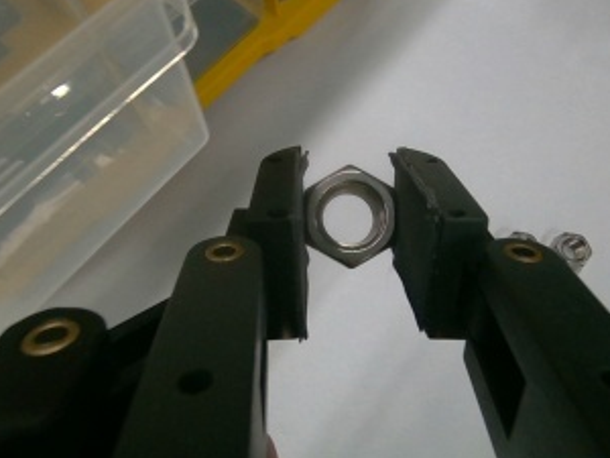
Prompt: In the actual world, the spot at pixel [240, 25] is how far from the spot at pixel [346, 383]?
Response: Taking depth into account, the spot at pixel [240, 25] and the spot at pixel [346, 383] are 245 millimetres apart.

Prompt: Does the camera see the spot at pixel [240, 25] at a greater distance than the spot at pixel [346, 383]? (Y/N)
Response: Y

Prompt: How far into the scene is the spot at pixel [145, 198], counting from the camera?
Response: The depth of the spot at pixel [145, 198] is 287 millimetres.

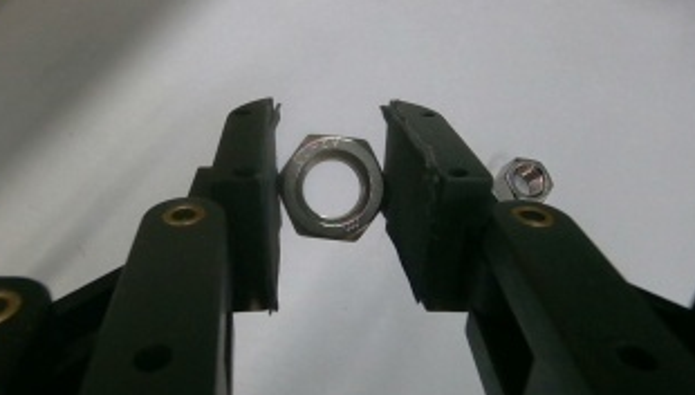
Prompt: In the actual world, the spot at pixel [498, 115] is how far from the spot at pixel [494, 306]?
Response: Taking depth into account, the spot at pixel [498, 115] and the spot at pixel [494, 306] are 178 millimetres apart.

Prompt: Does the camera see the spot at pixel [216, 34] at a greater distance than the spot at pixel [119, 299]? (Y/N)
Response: Y

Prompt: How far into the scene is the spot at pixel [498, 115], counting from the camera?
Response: The depth of the spot at pixel [498, 115] is 243 millimetres.

